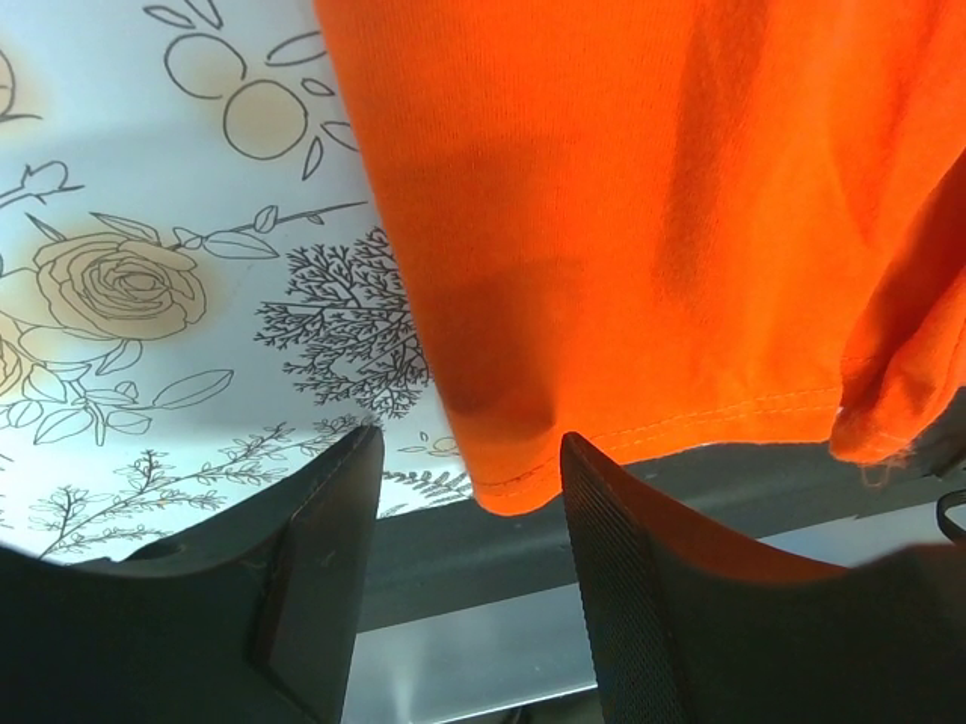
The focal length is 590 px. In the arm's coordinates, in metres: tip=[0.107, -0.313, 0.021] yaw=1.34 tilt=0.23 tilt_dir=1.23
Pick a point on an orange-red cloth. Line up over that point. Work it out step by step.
Orange-red cloth: at (675, 219)
Where the gripper would land: (465, 437)
Error right in the picture ≈ 0.042 m
Error up in the picture ≈ 0.058 m
Picture right, in the arm's axes = (cos(yaw), sin(yaw)) = (cos(1.34), sin(1.34)) = (0.229, 0.973)
Picture up, in the arm's axes = (-sin(yaw), cos(yaw)) = (-0.973, 0.229)
Move = error right × picture right + error up × picture up = 0.042 × (0.229, 0.973) + 0.058 × (-0.973, 0.229) = (-0.047, 0.054) m
Target = tip + move = (0.107, -0.313) + (-0.047, 0.054) = (0.060, -0.259) m
Distance to move = √((-0.047)² + 0.054²) = 0.072 m
Lined up before moving (within 0.02 m)? 0.072 ≥ 0.02, so no
